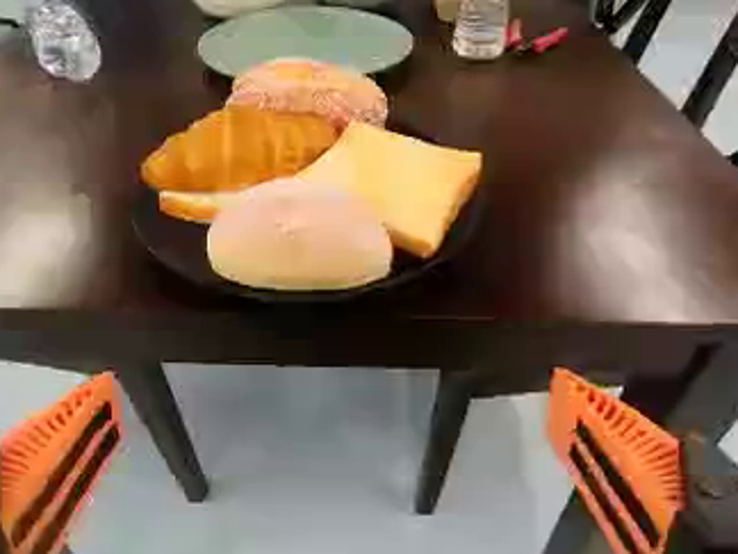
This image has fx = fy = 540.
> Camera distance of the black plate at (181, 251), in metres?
~0.346 m.
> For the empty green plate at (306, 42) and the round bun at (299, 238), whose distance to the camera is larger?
The empty green plate.
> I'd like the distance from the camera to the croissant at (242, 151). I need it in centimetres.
~37.4 cm.
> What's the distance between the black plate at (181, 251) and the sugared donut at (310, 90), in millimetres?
~175 mm.
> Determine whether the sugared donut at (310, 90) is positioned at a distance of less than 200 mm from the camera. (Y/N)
N.
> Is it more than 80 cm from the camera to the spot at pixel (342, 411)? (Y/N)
Y.
